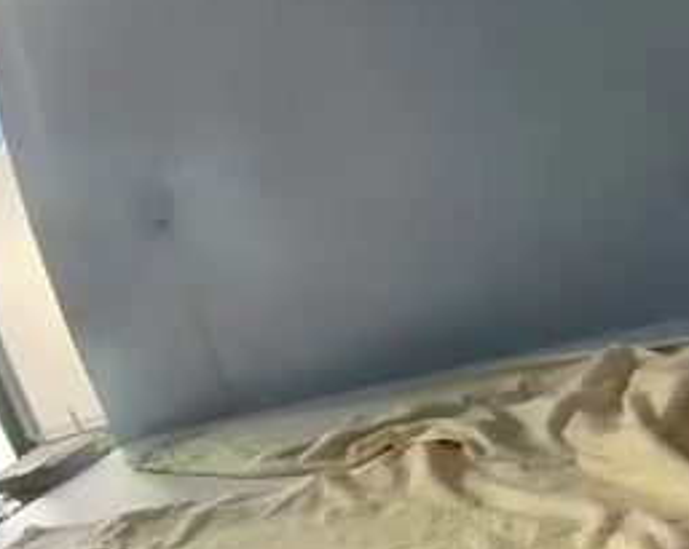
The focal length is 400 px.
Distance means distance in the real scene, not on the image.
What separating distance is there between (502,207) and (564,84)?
26.2 centimetres

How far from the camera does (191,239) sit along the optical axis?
2.807 feet

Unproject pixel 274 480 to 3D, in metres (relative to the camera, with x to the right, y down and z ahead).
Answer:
(-0.078, 0.230, 0.410)

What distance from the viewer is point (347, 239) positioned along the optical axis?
0.796 meters

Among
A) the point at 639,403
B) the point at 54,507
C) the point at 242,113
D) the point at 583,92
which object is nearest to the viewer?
the point at 639,403

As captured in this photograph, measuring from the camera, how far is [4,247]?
1.380 m

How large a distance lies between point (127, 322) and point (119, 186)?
0.321 meters

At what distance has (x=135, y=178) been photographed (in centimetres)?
87.5

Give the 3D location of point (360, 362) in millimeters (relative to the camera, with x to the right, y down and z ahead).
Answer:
(34, 173, 797)

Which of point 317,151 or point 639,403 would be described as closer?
point 639,403

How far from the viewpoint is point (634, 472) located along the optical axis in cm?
21.8

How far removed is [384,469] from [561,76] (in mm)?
758

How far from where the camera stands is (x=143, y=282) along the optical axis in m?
0.882

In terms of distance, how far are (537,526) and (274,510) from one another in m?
0.235

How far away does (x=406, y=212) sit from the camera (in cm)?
77.5

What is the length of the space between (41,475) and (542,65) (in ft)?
4.366

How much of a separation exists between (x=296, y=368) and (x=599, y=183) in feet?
2.239

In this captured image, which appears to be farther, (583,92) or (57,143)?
(57,143)

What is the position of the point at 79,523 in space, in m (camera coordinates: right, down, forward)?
(-0.386, 0.337, 0.432)

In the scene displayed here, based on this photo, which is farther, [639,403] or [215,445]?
[215,445]

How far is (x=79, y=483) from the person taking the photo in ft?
2.099

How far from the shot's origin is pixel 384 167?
2.556 ft

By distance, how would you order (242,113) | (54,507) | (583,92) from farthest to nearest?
(242,113) → (583,92) → (54,507)
